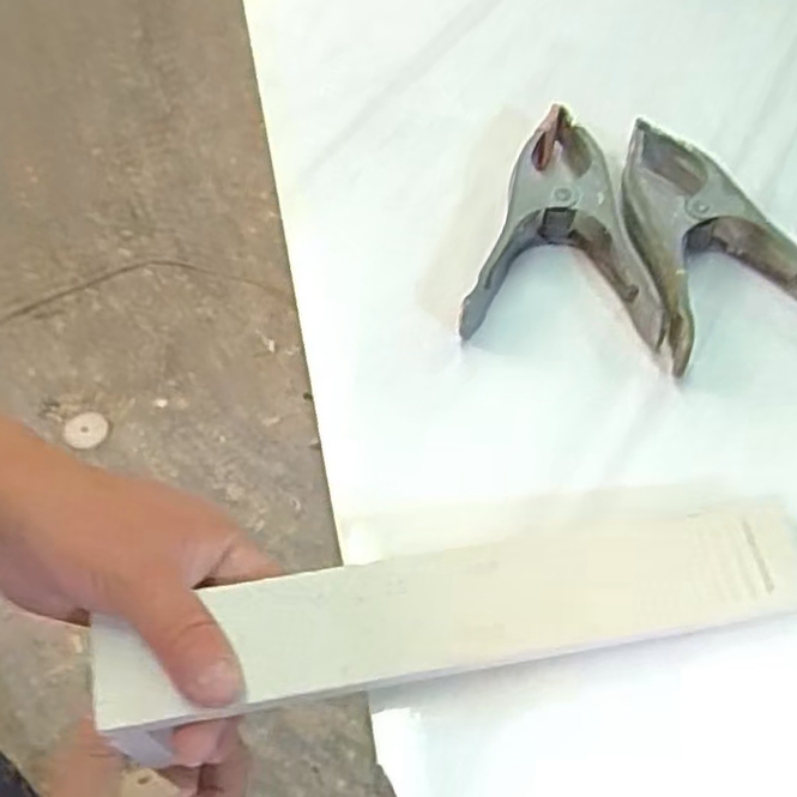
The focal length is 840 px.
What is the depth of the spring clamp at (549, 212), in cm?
46.9
